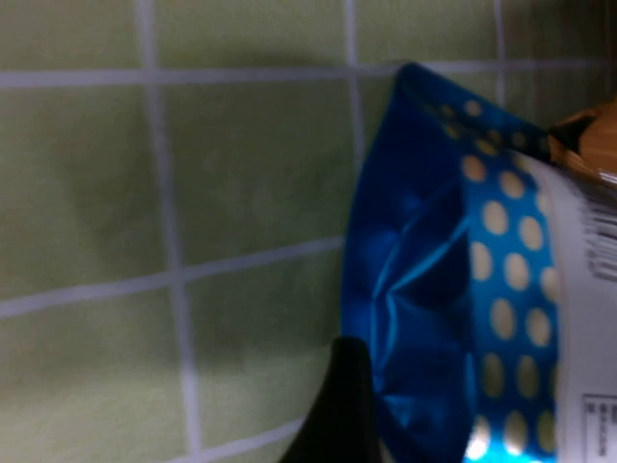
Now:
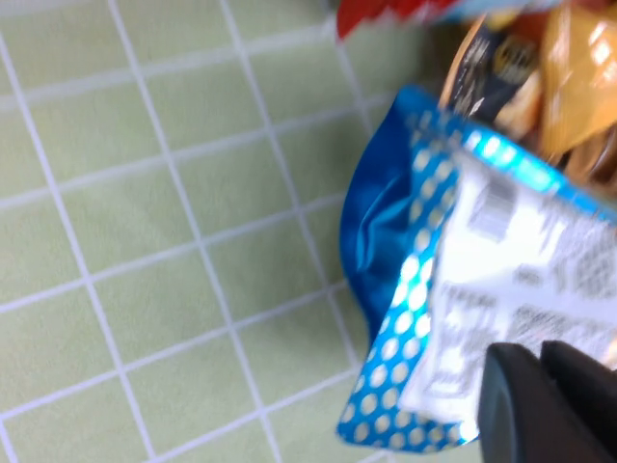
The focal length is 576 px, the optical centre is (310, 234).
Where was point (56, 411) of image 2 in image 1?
out of view
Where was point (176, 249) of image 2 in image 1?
[122, 276]
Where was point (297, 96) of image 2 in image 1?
[397, 25]
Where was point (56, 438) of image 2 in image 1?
out of view
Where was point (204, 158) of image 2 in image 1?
[215, 97]
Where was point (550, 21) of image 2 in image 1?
out of view
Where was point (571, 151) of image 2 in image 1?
out of view
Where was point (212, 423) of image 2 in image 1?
out of view
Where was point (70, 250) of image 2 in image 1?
out of view
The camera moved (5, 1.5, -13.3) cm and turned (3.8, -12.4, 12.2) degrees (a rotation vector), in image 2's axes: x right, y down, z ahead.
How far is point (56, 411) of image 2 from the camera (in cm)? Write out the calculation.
Same point in image 1: out of view, so can't triangulate
Estimated depth ≈ 23.6 cm
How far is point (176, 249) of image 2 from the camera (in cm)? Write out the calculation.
Same point in image 1: (122, 276)
Lens distortion: small
With the camera's turn undone = (122, 276) rotated by (-3.8, 12.4, -12.2) degrees = (267, 336)
Shift in x = 267 - 176 = 91 px
Pixels from centre = 267 - 310 = -43 px
Depth = (focal length * move right - pixels from centre * move ahead) / shift = (576 * 5 - (-43) * (-13.3)) / 91 = (2880 - 571.9) / 91 = 2308.1 / 91 = 25.4 cm
